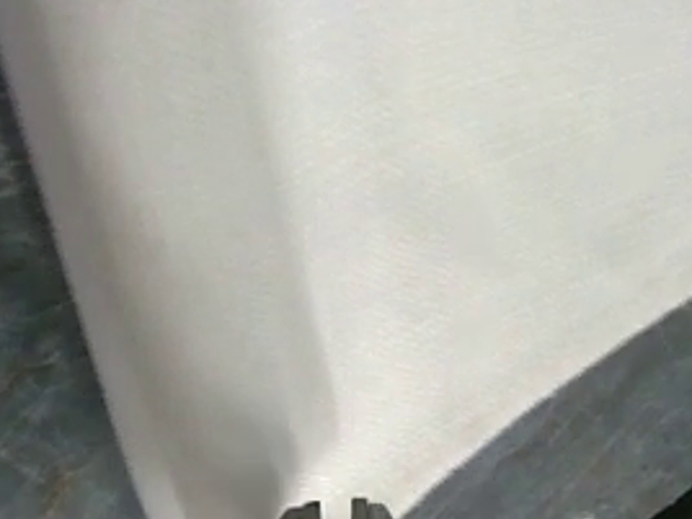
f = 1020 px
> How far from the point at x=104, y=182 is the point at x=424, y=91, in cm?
I'd say 5.1 cm.
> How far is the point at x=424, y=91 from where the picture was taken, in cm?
Depth: 15.2 cm.
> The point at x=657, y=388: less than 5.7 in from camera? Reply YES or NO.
NO
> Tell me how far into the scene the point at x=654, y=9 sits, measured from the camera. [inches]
The camera is 6.9 in from the point at x=654, y=9.
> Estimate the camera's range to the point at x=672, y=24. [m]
Maybe 0.179 m.
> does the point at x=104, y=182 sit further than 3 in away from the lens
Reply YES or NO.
YES
